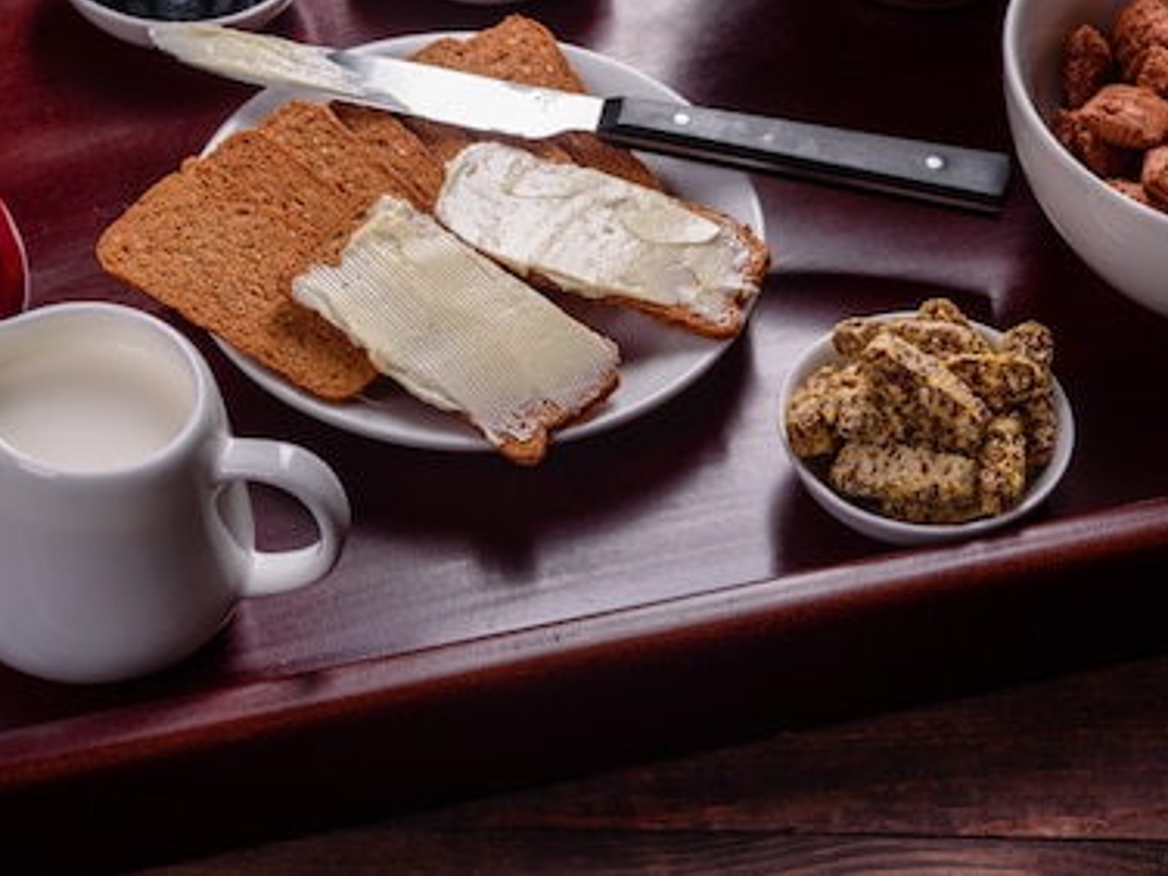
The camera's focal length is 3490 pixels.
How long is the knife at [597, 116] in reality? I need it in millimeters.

About 223 mm

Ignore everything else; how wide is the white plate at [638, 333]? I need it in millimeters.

About 127 mm

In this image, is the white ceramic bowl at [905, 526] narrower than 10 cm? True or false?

True

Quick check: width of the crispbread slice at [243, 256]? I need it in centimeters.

About 4.9 cm

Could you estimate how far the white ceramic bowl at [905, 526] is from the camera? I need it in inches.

About 32.2 in

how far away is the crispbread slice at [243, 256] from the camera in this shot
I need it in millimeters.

About 876 mm

